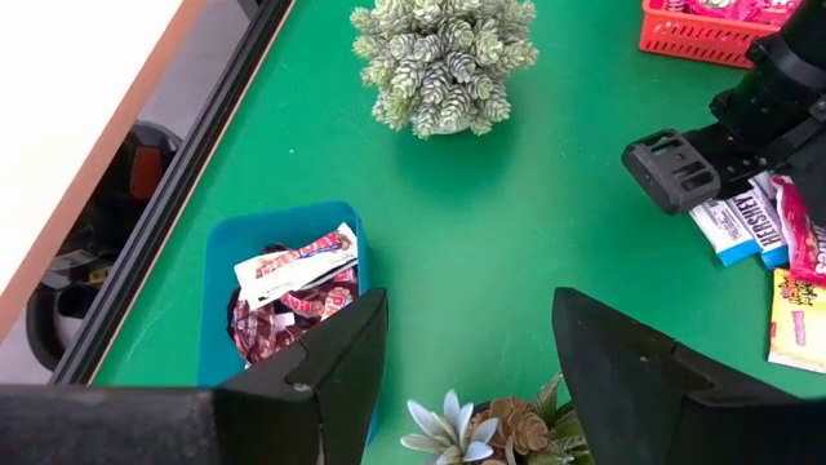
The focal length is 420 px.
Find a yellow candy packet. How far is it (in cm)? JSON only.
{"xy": [798, 305], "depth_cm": 31.5}
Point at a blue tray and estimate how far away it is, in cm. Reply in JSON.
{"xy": [293, 226], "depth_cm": 35.3}
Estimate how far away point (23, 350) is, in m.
1.02
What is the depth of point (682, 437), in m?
0.06
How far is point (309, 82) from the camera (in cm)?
46.5
